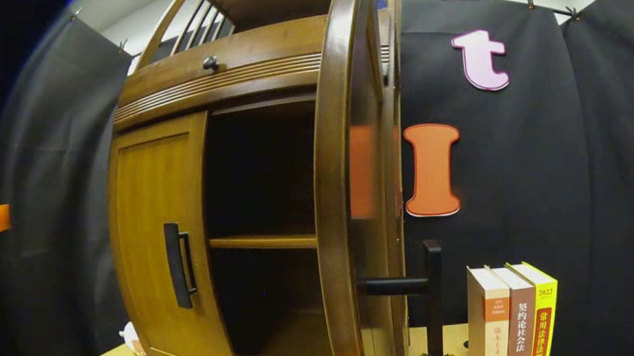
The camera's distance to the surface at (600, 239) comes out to 0.67 metres.
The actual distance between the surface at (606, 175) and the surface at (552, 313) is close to 0.74 metres.
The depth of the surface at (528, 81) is 0.85 metres.
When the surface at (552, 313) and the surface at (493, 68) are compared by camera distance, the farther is the surface at (493, 68).
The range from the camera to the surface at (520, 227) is 0.80 metres.
